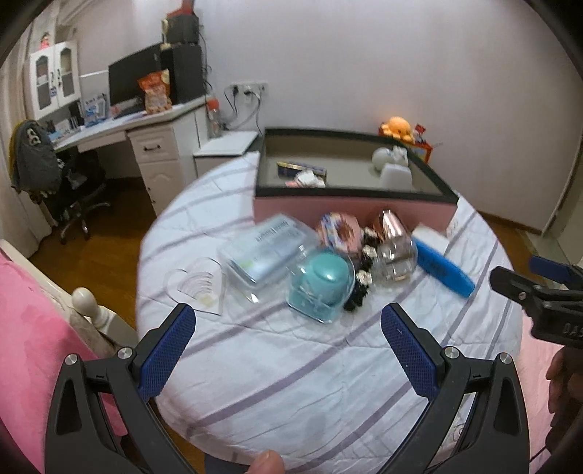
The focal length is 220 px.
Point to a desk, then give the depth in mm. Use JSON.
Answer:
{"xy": [145, 146], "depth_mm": 938}

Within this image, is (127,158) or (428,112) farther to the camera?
(127,158)

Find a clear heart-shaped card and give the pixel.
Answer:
(198,284)

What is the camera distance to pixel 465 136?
3.698 ft

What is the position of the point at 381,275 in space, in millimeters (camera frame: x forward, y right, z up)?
(212, 97, -36)

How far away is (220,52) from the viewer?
999 mm

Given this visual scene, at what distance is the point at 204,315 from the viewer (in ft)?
0.60

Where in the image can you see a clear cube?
(323, 284)

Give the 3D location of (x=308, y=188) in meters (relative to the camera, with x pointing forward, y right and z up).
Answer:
(0.235, 0.024, 0.055)

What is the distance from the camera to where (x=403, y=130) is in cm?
105.9

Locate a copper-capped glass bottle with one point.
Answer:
(394, 244)

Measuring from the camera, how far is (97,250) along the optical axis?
3.745 feet

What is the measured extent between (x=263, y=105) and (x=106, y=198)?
1665 millimetres

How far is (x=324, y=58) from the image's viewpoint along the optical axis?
100.0 cm

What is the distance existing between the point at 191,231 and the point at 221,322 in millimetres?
129

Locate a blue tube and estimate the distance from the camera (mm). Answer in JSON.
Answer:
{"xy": [443, 268], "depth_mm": 207}

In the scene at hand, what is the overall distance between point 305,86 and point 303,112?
0.18 metres

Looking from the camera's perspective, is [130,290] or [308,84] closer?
[130,290]

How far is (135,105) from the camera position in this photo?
1.17 meters

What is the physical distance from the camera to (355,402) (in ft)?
0.42

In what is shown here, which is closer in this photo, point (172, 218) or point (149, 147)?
point (172, 218)

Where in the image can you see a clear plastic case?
(262, 252)

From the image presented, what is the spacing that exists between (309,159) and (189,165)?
38.08 inches
